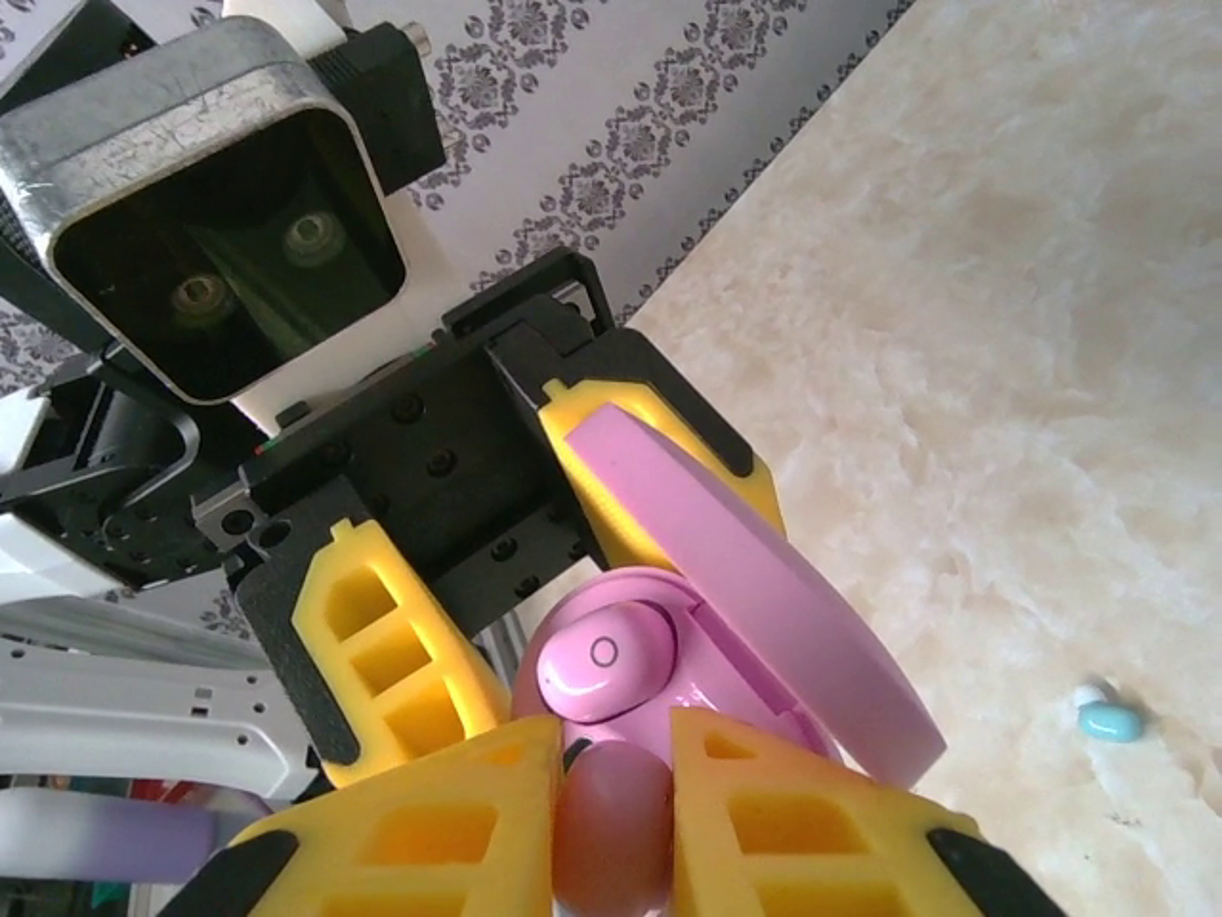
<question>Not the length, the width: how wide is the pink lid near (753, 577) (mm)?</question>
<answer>12</answer>
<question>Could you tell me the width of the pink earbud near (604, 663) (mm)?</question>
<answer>14</answer>
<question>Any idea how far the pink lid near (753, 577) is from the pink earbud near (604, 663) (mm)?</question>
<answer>35</answer>
